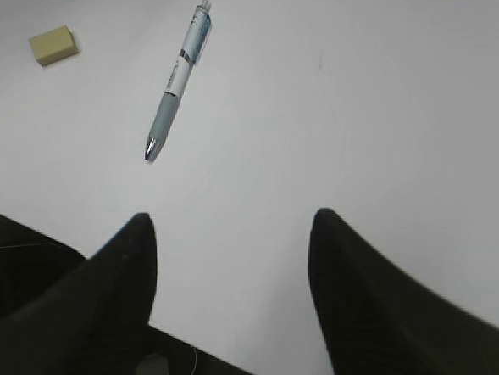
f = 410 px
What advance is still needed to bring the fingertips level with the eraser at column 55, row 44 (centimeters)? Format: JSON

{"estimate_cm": 24}

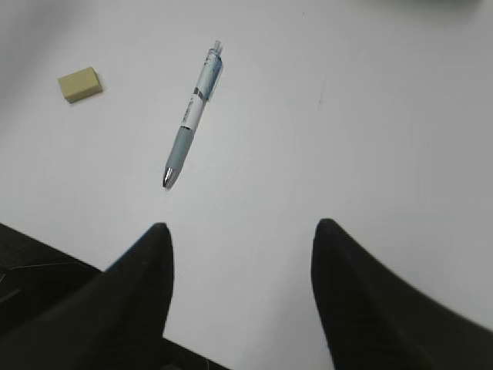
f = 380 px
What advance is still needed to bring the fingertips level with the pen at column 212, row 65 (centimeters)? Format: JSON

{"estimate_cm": 25}

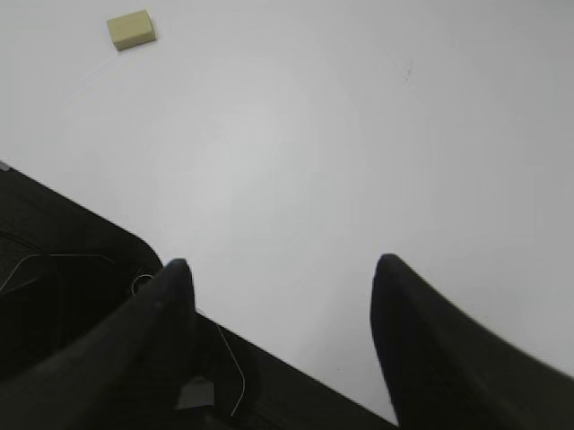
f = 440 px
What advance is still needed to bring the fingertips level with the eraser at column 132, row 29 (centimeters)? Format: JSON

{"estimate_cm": 26}

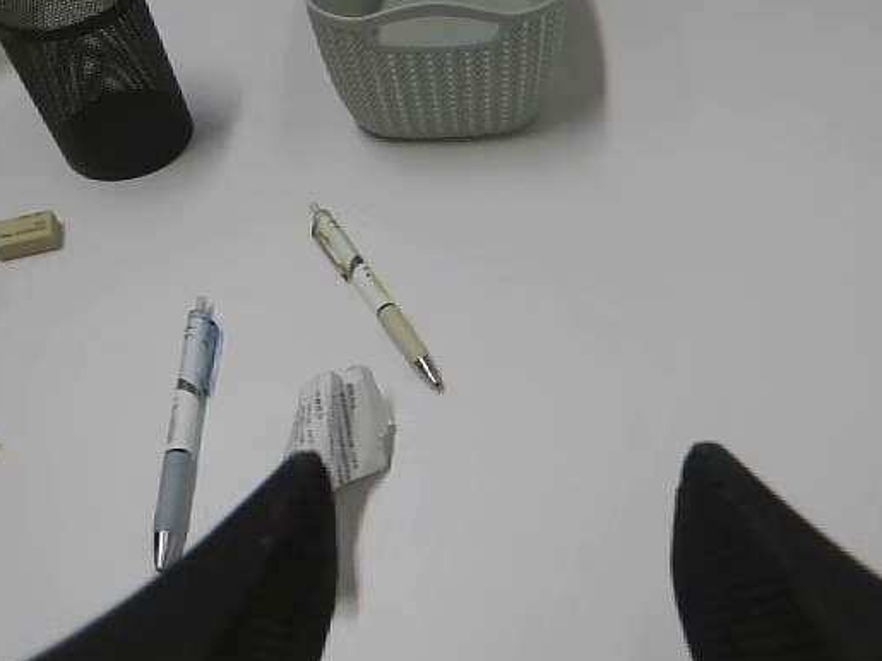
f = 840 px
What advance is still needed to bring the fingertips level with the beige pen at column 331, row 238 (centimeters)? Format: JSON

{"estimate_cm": 34}

